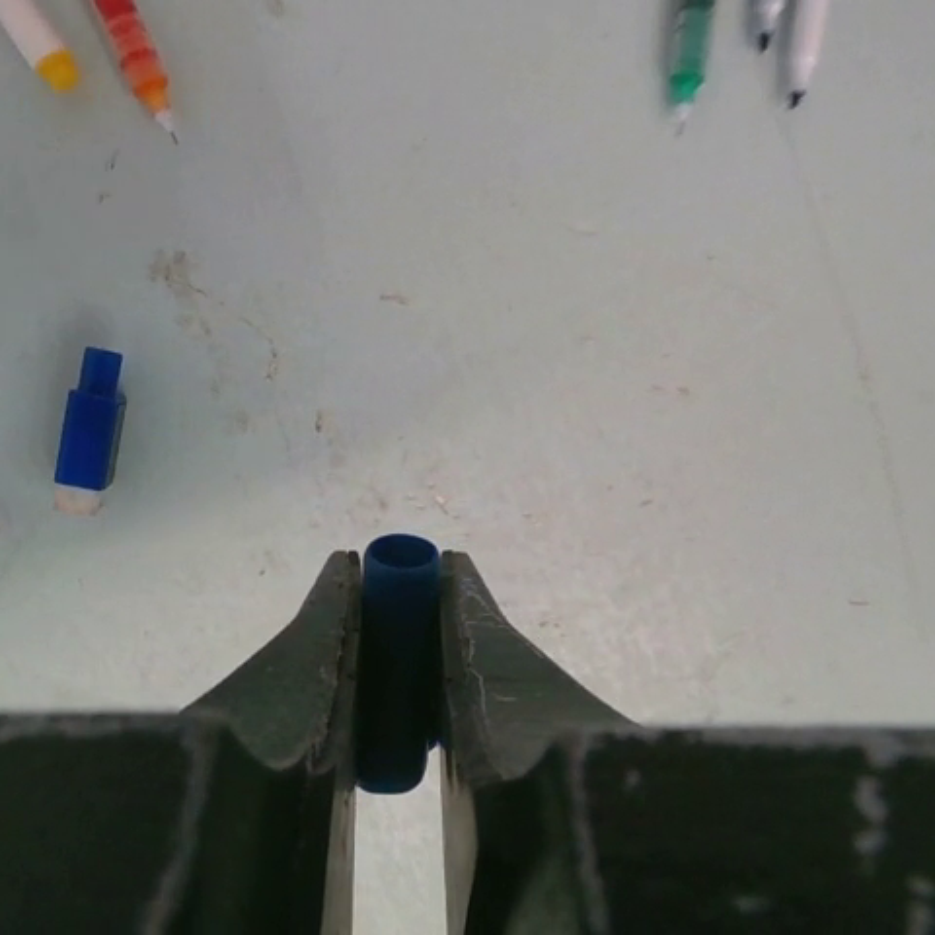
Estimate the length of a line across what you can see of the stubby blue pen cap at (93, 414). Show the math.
Actual size ≈ 3.3 cm
Endpoints: (82, 487), (105, 348)
Apparent size = sqrt((105 - 82)^2 + (487 - 348)^2) = 141 px
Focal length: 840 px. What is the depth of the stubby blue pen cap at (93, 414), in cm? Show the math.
Depth = focal length * actual size / apparent size = 840 * 3.3 / 141 = 19.7 cm
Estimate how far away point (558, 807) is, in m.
0.041
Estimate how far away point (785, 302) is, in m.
0.235
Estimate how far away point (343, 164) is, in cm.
21.2
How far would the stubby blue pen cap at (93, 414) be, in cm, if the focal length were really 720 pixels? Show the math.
Depth = focal length * actual size / apparent size = 720 * 3.3 / 141 = 16.9 cm
